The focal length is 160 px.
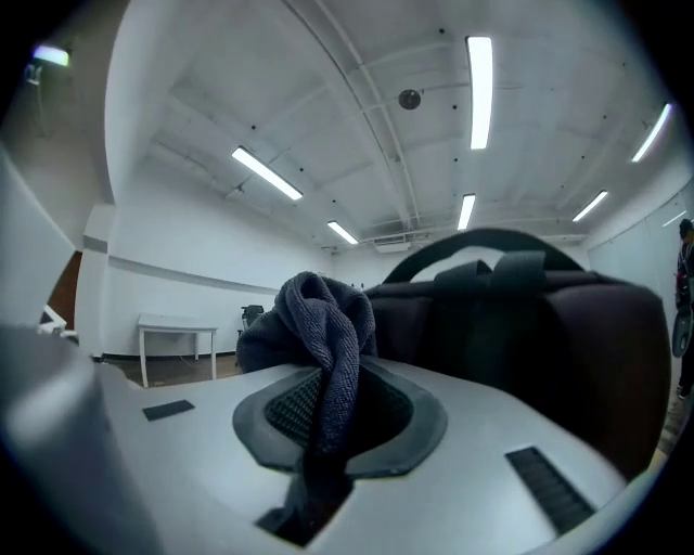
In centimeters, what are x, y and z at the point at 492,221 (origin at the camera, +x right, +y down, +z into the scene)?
(386.1, -138.3, 328.4)

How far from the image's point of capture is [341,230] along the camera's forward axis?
11.626 ft

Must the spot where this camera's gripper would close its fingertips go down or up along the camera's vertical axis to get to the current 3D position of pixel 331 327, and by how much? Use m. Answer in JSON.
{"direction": "up", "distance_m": 0.021}

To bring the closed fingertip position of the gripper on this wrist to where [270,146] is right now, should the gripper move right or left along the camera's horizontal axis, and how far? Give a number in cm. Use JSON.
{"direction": "left", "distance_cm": 113.7}

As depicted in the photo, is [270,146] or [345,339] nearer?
[345,339]

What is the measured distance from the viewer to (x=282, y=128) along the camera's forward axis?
1.794 meters

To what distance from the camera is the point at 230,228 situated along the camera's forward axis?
2841mm

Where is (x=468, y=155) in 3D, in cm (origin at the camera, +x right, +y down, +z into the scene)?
(221.4, -211.9, 210.0)

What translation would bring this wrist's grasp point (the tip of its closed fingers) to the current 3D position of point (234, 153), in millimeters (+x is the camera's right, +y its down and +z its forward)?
(-1350, -1565, 1427)

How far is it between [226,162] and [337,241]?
3590 millimetres

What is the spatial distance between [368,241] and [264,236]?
108.08 inches

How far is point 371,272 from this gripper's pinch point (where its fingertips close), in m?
5.103

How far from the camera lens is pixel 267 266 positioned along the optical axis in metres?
3.576

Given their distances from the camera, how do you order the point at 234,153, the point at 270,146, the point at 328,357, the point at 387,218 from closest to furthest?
the point at 328,357, the point at 234,153, the point at 270,146, the point at 387,218

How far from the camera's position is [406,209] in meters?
3.490

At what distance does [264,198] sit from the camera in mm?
3085

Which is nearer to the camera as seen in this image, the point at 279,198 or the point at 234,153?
the point at 234,153

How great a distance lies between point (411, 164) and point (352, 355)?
11.127 ft

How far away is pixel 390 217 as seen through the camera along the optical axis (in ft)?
13.301

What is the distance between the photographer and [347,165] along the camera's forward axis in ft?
8.388

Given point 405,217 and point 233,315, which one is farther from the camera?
point 405,217

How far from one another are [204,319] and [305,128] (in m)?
3.528

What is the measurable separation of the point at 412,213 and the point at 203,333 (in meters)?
5.144

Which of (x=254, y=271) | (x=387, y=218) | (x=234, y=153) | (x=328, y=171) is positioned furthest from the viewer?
(x=387, y=218)

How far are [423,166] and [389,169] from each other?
2.366ft

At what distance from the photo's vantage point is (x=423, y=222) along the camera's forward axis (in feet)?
13.437

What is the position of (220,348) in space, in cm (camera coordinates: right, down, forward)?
(-236.2, 141.3, 255.2)
